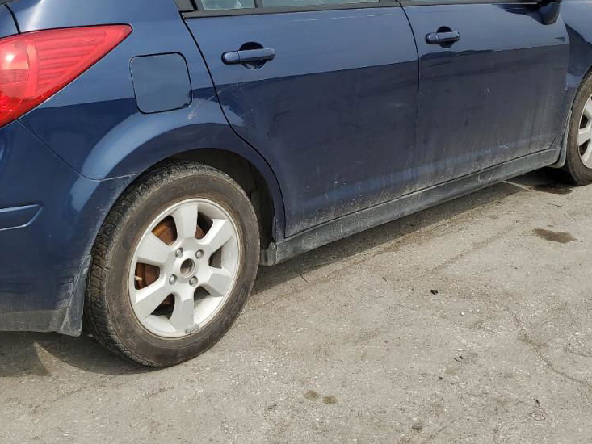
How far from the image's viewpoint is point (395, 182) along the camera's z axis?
3837 mm

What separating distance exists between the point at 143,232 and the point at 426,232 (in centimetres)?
201

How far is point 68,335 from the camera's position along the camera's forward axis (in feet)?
10.5

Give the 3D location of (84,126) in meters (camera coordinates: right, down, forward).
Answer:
(-0.65, -0.29, 2.66)

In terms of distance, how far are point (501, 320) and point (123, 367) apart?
4.93ft

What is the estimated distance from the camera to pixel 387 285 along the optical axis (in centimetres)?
388

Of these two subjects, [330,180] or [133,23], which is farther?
[330,180]

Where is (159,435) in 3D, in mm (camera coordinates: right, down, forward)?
(-427, 665, 2770)

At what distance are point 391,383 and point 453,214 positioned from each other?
6.27 ft

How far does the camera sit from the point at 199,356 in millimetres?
3263

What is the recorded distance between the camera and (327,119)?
11.1 ft

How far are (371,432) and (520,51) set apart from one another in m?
2.26

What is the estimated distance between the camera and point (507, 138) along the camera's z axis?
4.42 meters

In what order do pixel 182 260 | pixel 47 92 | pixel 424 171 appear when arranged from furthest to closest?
pixel 424 171 > pixel 182 260 > pixel 47 92

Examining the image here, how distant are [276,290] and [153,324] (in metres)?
0.88

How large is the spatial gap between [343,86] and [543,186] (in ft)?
7.59

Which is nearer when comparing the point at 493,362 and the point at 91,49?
the point at 91,49

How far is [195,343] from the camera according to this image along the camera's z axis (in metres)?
3.18

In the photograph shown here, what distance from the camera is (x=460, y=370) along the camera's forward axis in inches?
125

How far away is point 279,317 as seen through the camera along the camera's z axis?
357 centimetres

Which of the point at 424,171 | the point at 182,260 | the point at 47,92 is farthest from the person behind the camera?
the point at 424,171

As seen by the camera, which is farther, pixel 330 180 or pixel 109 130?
pixel 330 180

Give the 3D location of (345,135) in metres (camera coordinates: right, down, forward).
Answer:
(0.20, -0.35, 3.50)
